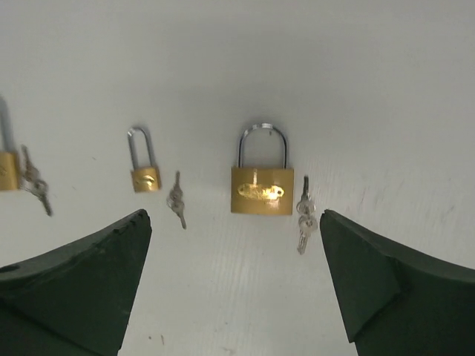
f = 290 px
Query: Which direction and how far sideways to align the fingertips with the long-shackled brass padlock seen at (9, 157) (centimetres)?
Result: 26.6 centimetres to the left
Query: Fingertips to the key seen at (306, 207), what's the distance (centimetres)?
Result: 19.1 centimetres
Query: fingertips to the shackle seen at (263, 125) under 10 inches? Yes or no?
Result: yes
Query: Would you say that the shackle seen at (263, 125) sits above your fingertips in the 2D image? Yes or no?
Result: yes
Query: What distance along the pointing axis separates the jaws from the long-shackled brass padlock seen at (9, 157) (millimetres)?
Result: 150 millimetres
